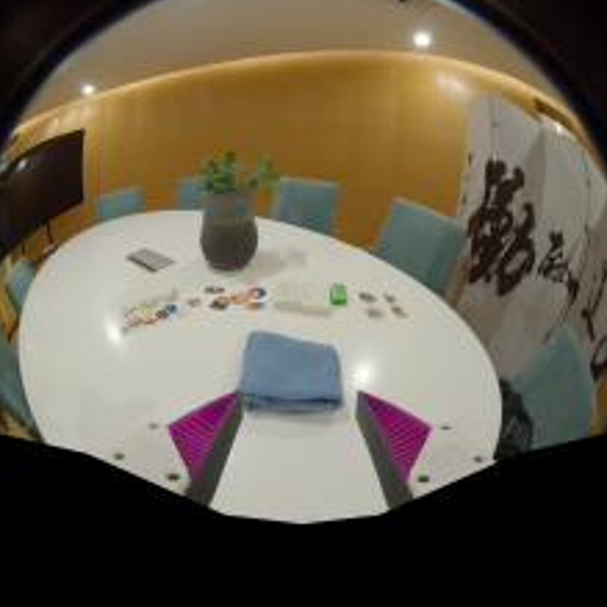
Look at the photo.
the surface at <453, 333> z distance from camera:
61.6 centimetres.
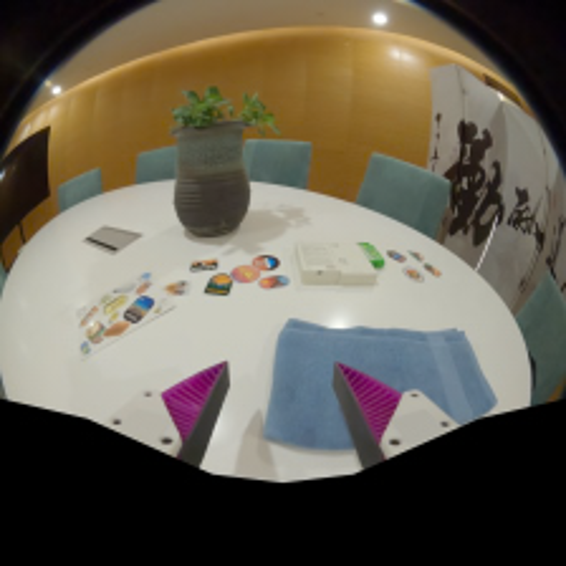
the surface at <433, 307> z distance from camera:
37.8 centimetres.
